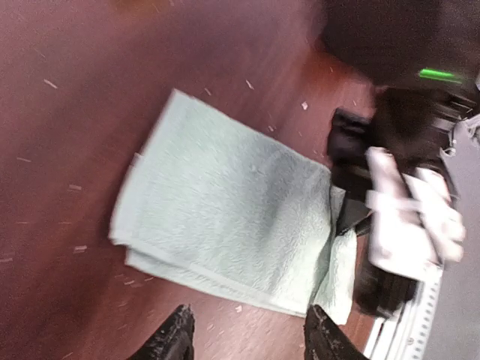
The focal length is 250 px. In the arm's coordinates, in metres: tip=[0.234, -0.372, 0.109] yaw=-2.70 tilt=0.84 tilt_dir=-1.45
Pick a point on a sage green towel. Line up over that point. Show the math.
Sage green towel: pixel (226, 214)
Going straight down, the gripper lands at: (207, 298)
Error right in the picture: about 0.012 m
Error up in the picture: about 0.068 m
Picture right, in the arm's axes = (cos(yaw), sin(yaw)) = (cos(-2.70), sin(-2.70)) = (-0.904, -0.427)
Picture up, in the arm's axes = (-sin(yaw), cos(yaw)) = (0.427, -0.904)
Move = error right * picture right + error up * picture up = 0.012 * (-0.904, -0.427) + 0.068 * (0.427, -0.904) = (0.018, -0.067) m
New position = tip + move = (0.234, -0.372) + (0.018, -0.067) = (0.252, -0.439) m
Length of the move = sqrt(0.018^2 + (-0.067)^2) = 0.069 m
Lined up before moving (within 0.02 m)? 0.069 >= 0.02, so no
